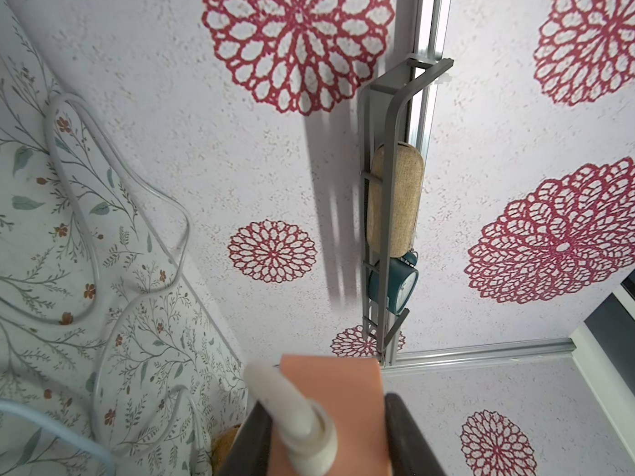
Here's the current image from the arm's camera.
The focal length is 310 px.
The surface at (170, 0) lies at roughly 32.7 cm from the camera.
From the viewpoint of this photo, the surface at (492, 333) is 82.0 cm away.
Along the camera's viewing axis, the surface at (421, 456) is 6.5 cm out.
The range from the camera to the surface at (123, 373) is 39.2 cm.
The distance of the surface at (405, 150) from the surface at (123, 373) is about 41.6 cm.
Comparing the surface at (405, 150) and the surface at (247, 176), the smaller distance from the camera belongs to the surface at (405, 150).
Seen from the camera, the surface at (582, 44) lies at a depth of 34.2 cm.
